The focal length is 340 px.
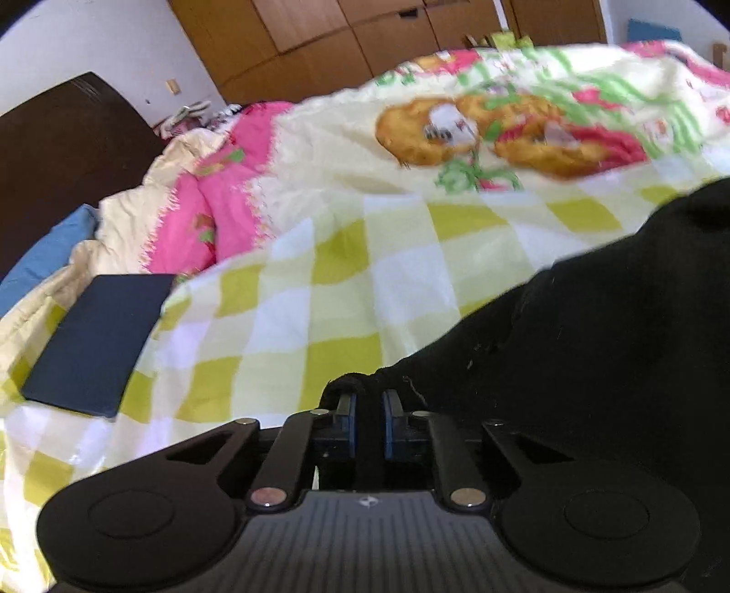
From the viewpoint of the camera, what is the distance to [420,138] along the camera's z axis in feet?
1.365

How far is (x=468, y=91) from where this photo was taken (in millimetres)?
532

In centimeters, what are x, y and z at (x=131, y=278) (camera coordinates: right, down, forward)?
(-34.6, -5.5, 41.8)

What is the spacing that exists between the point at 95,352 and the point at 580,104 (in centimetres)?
73.0

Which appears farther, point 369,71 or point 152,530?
point 369,71

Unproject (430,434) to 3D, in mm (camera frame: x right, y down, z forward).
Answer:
(18, 33, 91)

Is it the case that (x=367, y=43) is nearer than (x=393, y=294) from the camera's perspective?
No

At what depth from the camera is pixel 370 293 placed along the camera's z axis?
0.819 ft

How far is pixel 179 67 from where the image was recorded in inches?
48.02

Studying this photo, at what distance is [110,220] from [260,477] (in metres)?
0.615

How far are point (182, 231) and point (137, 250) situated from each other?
0.087m

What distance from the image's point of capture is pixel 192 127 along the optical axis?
1007mm

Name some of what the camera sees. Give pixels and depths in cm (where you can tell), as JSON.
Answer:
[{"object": "black pants", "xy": [593, 346]}, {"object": "checked bedspread", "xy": [346, 283], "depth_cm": 26.5}]

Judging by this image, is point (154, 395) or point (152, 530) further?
point (154, 395)

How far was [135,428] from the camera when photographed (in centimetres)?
23.7

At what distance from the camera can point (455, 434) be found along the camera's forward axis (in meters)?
0.088

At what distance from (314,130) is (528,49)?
0.564 m

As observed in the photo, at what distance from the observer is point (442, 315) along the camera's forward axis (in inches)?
8.40
